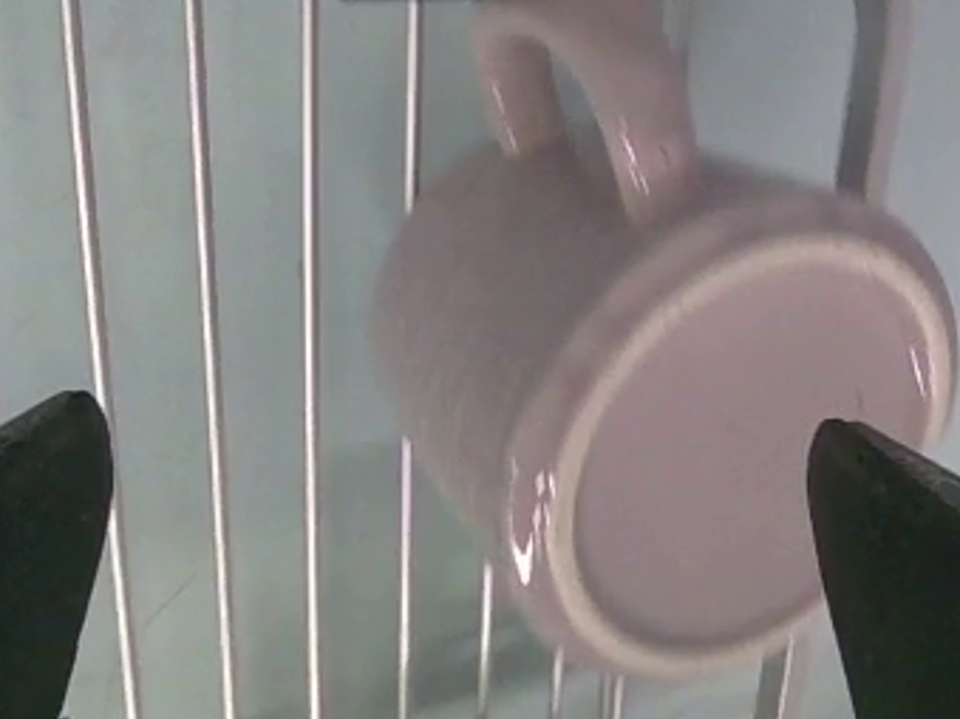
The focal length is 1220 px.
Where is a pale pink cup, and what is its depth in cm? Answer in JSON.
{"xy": [655, 307], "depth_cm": 20.2}
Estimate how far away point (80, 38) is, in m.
0.270
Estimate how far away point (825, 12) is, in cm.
36.5
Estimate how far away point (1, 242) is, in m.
0.277
